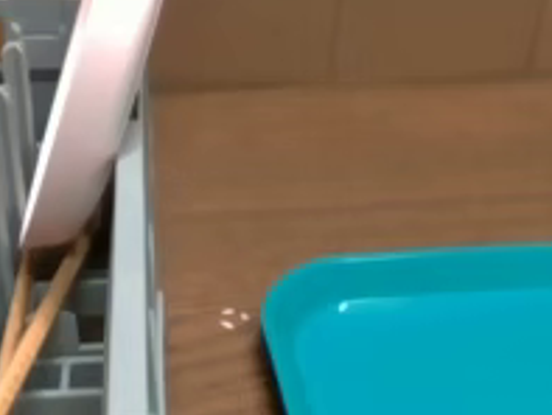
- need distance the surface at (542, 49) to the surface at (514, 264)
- 27.7 cm
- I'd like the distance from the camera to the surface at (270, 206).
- 48.8 cm
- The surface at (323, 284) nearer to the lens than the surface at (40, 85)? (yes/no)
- Yes
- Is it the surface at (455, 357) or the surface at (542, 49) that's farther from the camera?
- The surface at (542, 49)
